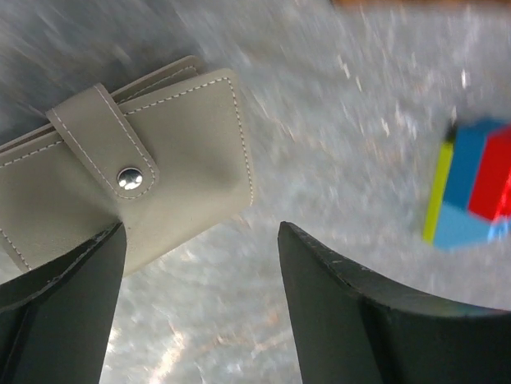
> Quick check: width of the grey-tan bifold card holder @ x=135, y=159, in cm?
10.3 cm
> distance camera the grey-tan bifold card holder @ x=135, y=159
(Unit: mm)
128 mm
